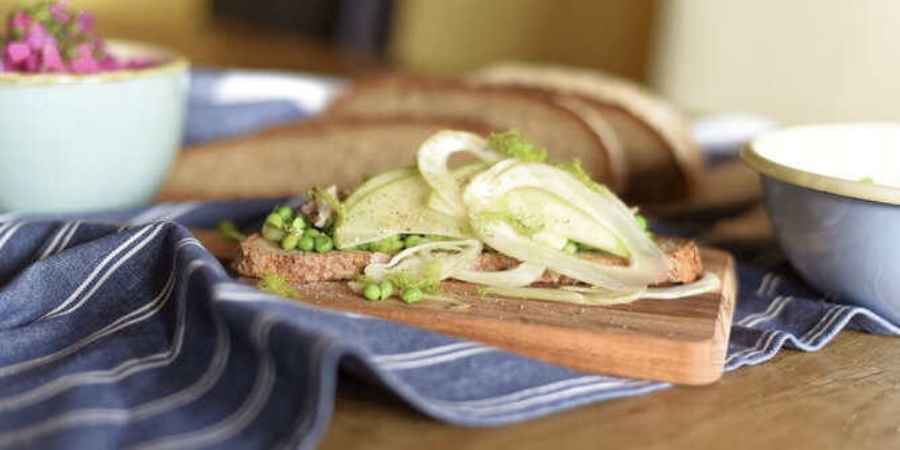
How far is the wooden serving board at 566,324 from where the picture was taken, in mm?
435 millimeters.
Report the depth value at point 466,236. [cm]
46.9 centimeters.
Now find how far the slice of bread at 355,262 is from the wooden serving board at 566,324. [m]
0.074 meters.
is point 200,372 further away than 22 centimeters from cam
Yes.
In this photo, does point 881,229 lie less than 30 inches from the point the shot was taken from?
Yes.
